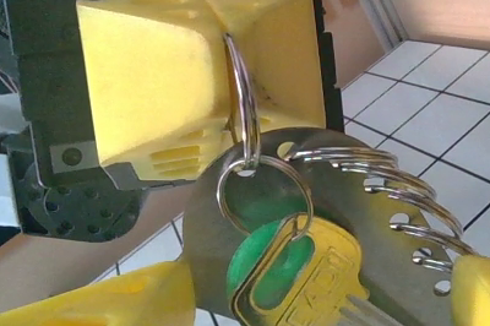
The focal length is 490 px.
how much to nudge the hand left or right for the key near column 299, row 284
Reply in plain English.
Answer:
It comes to 4 mm to the left.
